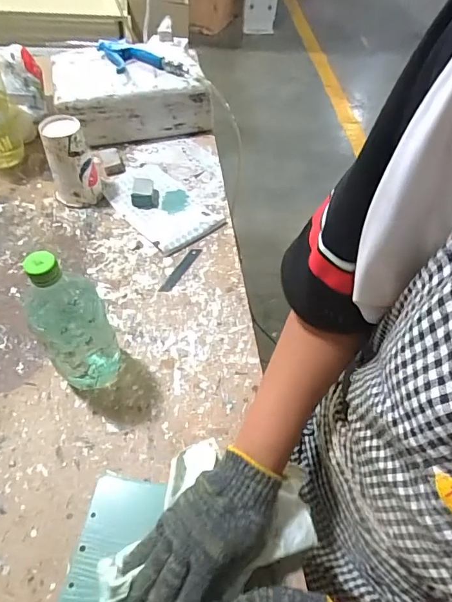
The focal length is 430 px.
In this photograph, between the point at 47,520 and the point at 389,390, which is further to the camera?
the point at 47,520

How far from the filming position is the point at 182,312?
2.070 feet

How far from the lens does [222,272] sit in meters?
0.674

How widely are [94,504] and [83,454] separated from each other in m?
0.072

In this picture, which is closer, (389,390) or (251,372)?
(389,390)

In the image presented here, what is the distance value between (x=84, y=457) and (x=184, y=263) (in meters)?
0.324

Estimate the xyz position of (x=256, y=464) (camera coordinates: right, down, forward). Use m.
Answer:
(0.030, 0.161, 0.411)

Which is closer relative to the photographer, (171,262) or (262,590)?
(262,590)

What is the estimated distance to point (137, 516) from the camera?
454 millimetres

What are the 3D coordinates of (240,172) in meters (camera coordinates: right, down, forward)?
(0.072, -0.644, 2.170)

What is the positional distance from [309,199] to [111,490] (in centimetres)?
184.8

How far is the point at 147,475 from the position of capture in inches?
19.34

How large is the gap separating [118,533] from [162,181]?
1.958 ft

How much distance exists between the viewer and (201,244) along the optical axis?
0.711 m

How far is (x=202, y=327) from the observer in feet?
2.016

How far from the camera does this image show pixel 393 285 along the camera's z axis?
302mm

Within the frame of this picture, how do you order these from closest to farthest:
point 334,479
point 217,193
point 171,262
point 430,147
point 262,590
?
point 430,147 < point 262,590 < point 334,479 < point 171,262 < point 217,193

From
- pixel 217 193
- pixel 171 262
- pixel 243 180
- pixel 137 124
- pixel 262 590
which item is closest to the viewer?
pixel 262 590

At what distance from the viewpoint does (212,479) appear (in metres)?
0.425

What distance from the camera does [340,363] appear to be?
16.08 inches

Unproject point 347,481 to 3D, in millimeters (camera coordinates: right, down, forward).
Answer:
(123, 181, 418)

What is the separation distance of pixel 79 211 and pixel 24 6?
134.7cm

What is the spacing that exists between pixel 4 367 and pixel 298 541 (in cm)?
43.3
